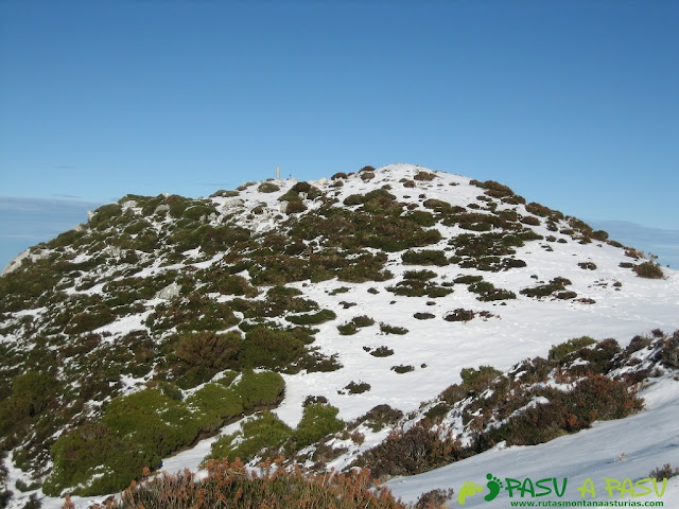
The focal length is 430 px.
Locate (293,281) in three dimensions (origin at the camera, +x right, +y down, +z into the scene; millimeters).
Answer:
(-2878, 1687, 26703)

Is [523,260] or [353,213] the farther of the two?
[353,213]

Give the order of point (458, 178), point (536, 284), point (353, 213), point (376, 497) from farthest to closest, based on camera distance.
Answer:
point (458, 178)
point (353, 213)
point (536, 284)
point (376, 497)

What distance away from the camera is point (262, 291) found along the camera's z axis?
25625 millimetres

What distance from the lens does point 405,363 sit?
16.3 meters

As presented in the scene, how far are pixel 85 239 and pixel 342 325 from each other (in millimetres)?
36019

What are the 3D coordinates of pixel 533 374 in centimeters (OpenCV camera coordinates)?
(414, 257, 915)

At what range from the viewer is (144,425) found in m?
13.1

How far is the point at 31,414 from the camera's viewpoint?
17438 millimetres

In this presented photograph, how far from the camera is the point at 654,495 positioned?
3.51m

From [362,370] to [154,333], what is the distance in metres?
12.1

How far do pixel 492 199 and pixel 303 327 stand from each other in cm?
2535

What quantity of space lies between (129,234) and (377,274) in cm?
2870

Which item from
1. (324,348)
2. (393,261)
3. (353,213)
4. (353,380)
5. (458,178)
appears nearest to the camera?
(353,380)

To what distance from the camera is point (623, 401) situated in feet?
21.2

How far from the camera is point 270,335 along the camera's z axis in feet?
61.8

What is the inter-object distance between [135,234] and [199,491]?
43.1 m

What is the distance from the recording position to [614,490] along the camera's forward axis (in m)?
3.83

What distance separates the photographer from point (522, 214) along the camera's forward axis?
35438 mm

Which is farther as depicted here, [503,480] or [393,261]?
[393,261]

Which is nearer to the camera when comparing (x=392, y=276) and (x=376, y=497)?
(x=376, y=497)

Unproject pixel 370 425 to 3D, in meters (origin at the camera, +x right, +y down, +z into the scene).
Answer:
(0.79, 4.33, 10.83)

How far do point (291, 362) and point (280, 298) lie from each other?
6.40 meters
